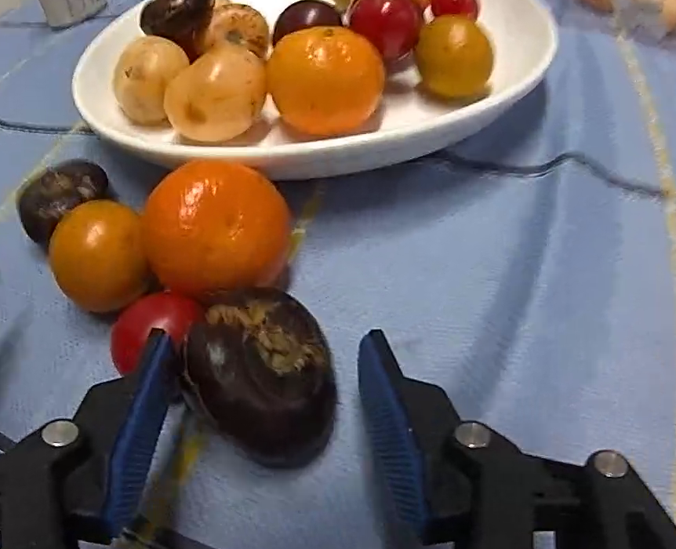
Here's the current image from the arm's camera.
[request] Nearer to camera: point (x=451, y=358), or point (x=565, y=16)?
[reply] Point (x=451, y=358)
[request] Find the depth of point (x=645, y=143).
[reply] ~19.4 centimeters
[request] From where the camera stands, is point (x=343, y=443) or point (x=586, y=25) closer?
[reply] Point (x=343, y=443)
[request] Measure point (x=565, y=16) to point (x=343, y=443), straight line.
[reply] ~31.3 centimeters
[request] depth of point (x=553, y=365)
[reply] ~13.6 centimeters
[request] point (x=170, y=196) further than 6 centimeters from cam
Yes or no?
[reply] Yes
[request] distance point (x=170, y=196) and point (x=586, y=25)
[reply] ~29.9 centimeters
